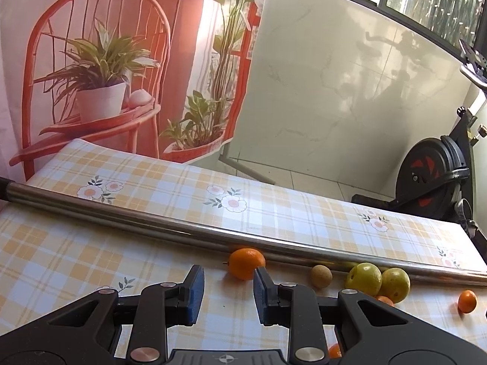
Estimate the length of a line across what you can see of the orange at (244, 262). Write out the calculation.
True size: about 3.9 cm
Endpoints: (232, 275), (257, 250)
Size in the image = sqrt((257 - 232)^2 + (275 - 250)^2) = 35 px
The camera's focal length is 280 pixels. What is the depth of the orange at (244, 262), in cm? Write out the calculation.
Distance = focal length * true size / size in the image = 280 * 3.9 / 35 = 31.2 cm
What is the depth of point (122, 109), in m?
0.64
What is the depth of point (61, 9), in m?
0.36
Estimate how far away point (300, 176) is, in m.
1.50
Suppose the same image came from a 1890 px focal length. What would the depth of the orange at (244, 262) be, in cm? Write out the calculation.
Distance = focal length * true size / size in the image = 1890 * 3.9 / 35 = 210.6 cm
